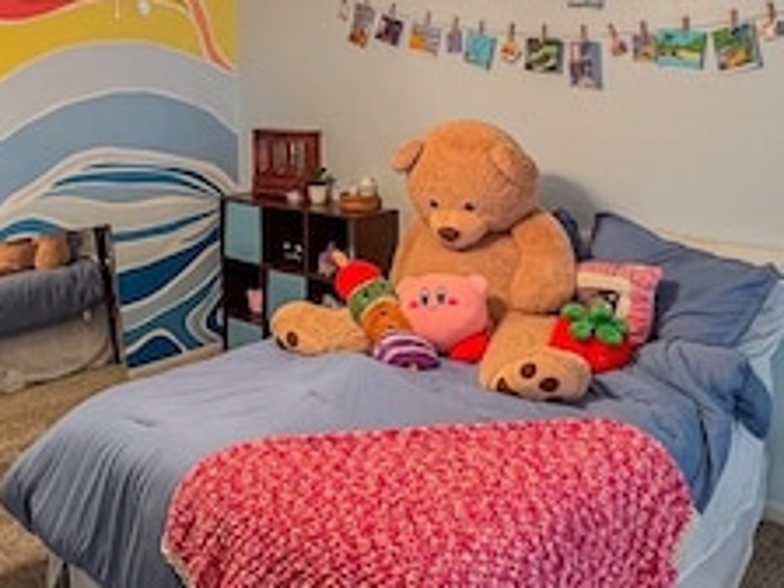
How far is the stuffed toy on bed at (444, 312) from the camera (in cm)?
285.5
